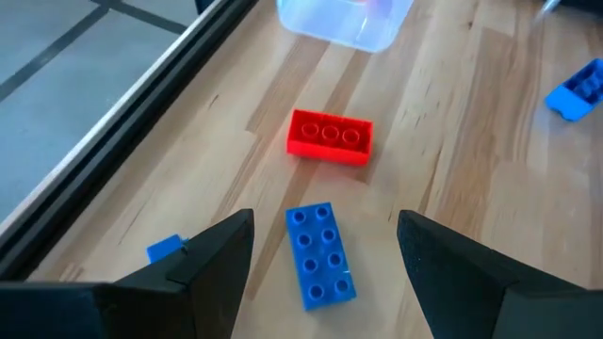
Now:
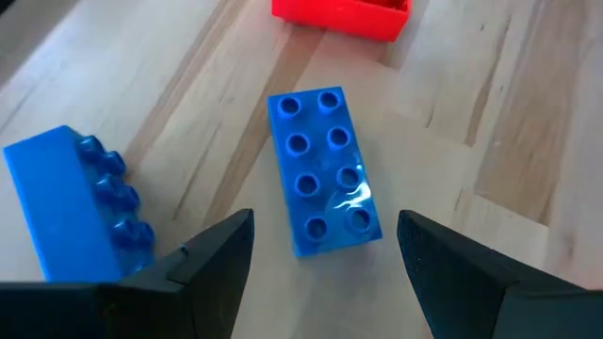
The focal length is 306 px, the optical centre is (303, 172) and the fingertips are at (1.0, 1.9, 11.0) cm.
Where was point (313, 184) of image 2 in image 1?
[313, 264]
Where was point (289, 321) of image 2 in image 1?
out of view
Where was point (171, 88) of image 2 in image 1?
[226, 200]
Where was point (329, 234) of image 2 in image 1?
[323, 295]
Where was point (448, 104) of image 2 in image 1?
[403, 204]
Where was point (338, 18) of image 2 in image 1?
[327, 156]
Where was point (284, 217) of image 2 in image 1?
[296, 288]
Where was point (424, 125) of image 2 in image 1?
[386, 220]
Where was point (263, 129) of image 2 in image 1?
[282, 228]
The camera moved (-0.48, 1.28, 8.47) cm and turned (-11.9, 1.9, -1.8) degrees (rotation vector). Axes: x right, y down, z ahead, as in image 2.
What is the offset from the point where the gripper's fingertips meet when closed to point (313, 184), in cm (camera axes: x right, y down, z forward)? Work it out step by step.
In image 1: (313, 264)
Lens distortion: small, but there's too little parallax to triangulate reliably
Estimated depth ≈ 11.3 cm
Right of the camera = (x - centre x) * depth / focal length = (313 - 303) * 11.3 / 306 = 0.4 cm
Down from the camera = (y - centre y) * depth / focal length = (184 - 172) * 11.3 / 306 = 0.4 cm
Offset = (right, down, depth) - fingertips = (0.4, 0.4, 11.3) - (1.0, 1.9, 11.0) = (-0.6, -1.5, 0.3) cm
Between the fingers? maybe
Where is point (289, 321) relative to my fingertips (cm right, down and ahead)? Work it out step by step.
In image 1: out of view, so can't triangulate
Estimated depth ≈ 12.0 cm
Right of the camera = (x - centre x) * depth / focal length = (289 - 303) * 12.0 / 306 = -0.5 cm
Down from the camera = (y - centre y) * depth / focal length = (321 - 172) * 12.0 / 306 = 5.8 cm
Offset = (right, down, depth) - fingertips = (-0.5, 5.8, 12.0) - (1.0, 1.9, 11.0) = (-1.5, 3.9, 1.0) cm
Between the fingers? no
